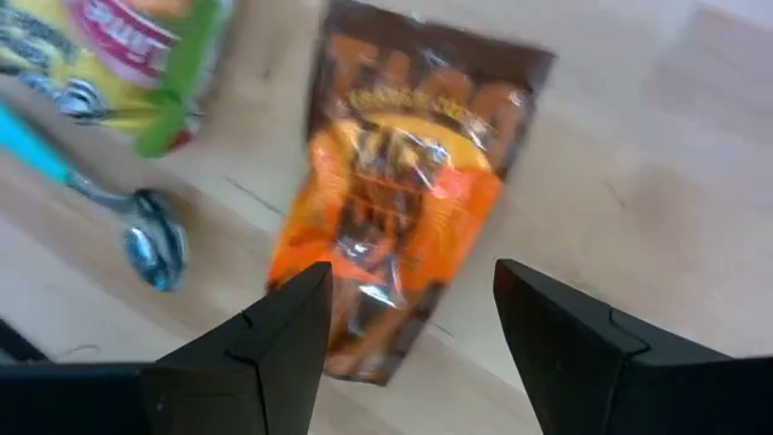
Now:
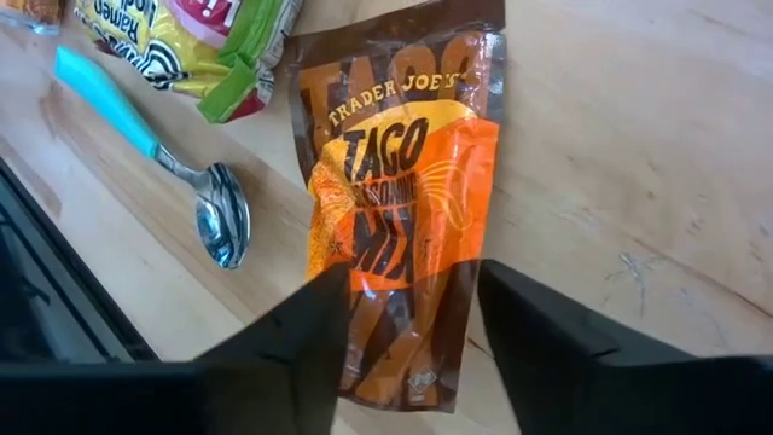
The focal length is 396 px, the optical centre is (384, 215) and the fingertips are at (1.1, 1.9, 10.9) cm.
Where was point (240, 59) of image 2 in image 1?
[173, 100]
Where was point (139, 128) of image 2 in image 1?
[48, 156]
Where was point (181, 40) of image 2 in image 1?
[106, 80]
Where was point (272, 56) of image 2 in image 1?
[199, 93]
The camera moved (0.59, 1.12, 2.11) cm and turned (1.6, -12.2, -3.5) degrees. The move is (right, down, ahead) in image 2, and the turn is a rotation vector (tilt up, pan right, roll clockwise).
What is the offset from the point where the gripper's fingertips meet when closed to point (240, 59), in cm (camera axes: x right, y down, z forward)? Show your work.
In image 1: (173, 100)
Lens distortion: small
Without the rotation = (173, 100) rotated by (-1.6, 12.2, 3.5) degrees = (279, 112)
Shift in y = 112 - 59 = 53 px
Pixels from centre = 112 - 215 = -103 px
Depth = (focal length * move down - pixels from centre * move ahead) / shift = (396 * 1.12 - (-103) * 2.11) / 53 = (443.52 - (-217.33)) / 53 = 660.85 / 53 = 12.5 cm
Right of the camera = (x - centre x) * depth / focal length = (240 - 384) * 12.5 / 396 = -4.5 cm
Down from the camera = (y - centre y) * depth / focal length = (59 - 215) * 12.5 / 396 = -4.9 cm
From the fingertips = (right, down, depth) - fingertips = (-4.5, -4.9, 12.5) - (1.1, 1.9, 10.9) = (-5.6, -6.8, 1.6) cm
Would the fingertips close on that exact spot? no
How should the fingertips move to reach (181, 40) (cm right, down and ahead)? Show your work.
In image 1: (106, 80)
Lens distortion: small
Without the rotation = (106, 80) rotated by (-1.6, 12.2, 3.5) degrees = (226, 94)
Shift in y = 94 - 40 = 54 px
Pixels from centre = 94 - 215 = -121 px
Depth = (focal length * move down - pixels from centre * move ahead) / shift = (396 * 1.12 - (-121) * 2.11) / 54 = (443.52 - (-255.31)) / 54 = 698.83 / 54 = 12.9 cm
Right of the camera = (x - centre x) * depth / focal length = (181 - 384) * 12.9 / 396 = -6.6 cm
Down from the camera = (y - centre y) * depth / focal length = (40 - 215) * 12.9 / 396 = -5.7 cm
From the fingertips = (right, down, depth) - fingertips = (-6.6, -5.7, 12.9) - (1.1, 1.9, 10.9) = (-7.7, -7.6, 2.0) cm
Would the fingertips close on that exact spot? no
